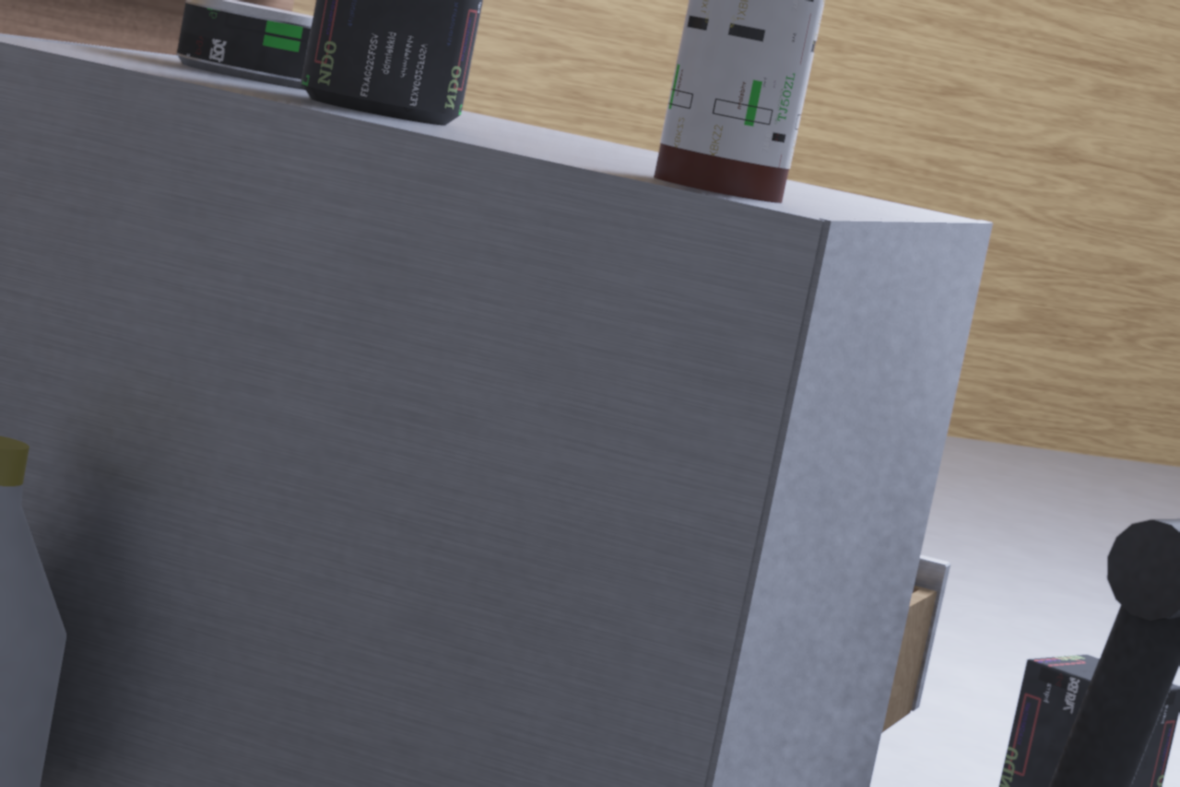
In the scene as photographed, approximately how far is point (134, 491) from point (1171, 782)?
1388 millimetres

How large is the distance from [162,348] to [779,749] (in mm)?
323

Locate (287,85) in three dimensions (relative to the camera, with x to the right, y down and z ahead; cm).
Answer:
(-14.7, -14.9, 135.2)

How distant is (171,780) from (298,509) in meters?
0.136

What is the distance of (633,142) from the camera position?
13.729ft

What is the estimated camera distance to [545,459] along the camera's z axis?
45.38 inches

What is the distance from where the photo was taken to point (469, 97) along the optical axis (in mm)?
4053

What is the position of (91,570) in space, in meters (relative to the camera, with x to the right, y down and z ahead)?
(-0.219, 0.078, 1.227)

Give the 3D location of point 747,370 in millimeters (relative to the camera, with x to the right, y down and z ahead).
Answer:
(63, -9, 1121)

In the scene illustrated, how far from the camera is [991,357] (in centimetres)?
454.9

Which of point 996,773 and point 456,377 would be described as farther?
point 996,773

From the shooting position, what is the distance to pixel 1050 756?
1.727 m

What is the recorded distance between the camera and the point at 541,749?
116.0 centimetres

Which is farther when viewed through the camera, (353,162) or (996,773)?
(996,773)

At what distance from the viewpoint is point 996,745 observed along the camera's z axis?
7.841 feet

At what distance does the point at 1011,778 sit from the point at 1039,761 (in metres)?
0.023

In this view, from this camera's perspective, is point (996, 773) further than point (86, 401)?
Yes

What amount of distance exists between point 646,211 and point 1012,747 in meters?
0.722

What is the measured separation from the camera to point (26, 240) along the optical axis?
122.9cm

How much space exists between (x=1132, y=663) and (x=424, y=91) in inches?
22.06

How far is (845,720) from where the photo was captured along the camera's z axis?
4.440ft
